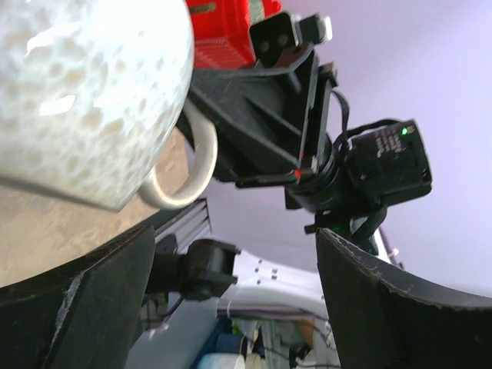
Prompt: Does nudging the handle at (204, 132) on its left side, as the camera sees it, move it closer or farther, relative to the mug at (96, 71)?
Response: Farther.

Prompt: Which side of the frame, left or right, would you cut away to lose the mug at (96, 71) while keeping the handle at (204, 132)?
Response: Left.

